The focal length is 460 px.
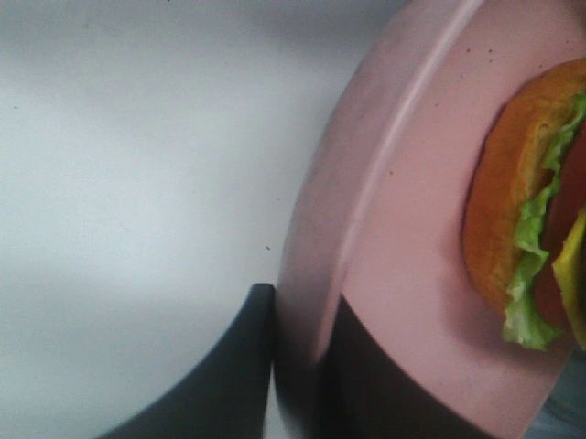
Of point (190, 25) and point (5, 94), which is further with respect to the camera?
point (190, 25)

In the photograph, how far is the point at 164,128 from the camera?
21.0cm

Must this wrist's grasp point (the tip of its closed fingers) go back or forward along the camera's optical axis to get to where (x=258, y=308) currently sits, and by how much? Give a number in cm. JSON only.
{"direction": "back", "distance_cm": 2.0}

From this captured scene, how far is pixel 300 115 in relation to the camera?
0.24 m

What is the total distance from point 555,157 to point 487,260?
3.9 centimetres

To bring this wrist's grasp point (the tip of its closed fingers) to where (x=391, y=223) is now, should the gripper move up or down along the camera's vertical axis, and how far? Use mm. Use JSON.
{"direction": "up", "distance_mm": 25}

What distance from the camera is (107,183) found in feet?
0.66

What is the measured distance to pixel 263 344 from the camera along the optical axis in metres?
0.09

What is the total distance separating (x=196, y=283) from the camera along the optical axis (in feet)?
0.73

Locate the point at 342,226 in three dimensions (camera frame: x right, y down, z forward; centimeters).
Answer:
(0.9, 0.4, 8.3)

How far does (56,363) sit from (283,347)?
148 mm

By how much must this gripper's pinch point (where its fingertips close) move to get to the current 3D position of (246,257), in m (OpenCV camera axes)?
(-0.024, -0.003, 0.113)

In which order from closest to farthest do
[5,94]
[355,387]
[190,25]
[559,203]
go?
[355,387]
[559,203]
[5,94]
[190,25]

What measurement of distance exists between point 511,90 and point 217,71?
0.426ft

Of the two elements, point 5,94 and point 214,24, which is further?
point 214,24

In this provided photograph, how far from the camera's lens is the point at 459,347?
169mm

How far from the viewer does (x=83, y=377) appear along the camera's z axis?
202 millimetres

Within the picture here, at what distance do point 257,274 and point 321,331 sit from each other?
15.3 cm

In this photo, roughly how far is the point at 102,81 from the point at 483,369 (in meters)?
0.19

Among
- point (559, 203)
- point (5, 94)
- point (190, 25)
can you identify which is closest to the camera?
point (559, 203)

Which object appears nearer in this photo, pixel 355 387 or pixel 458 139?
pixel 355 387

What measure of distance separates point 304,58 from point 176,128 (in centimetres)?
7.9

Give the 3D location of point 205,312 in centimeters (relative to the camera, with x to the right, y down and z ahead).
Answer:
(-4.3, 5.4, 22.5)

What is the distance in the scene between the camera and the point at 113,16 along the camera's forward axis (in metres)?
0.20

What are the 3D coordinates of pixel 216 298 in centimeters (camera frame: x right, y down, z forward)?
(-3.8, 4.8, 22.7)

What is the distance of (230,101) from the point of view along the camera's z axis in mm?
224

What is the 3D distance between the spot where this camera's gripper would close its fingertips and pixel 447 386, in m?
0.08
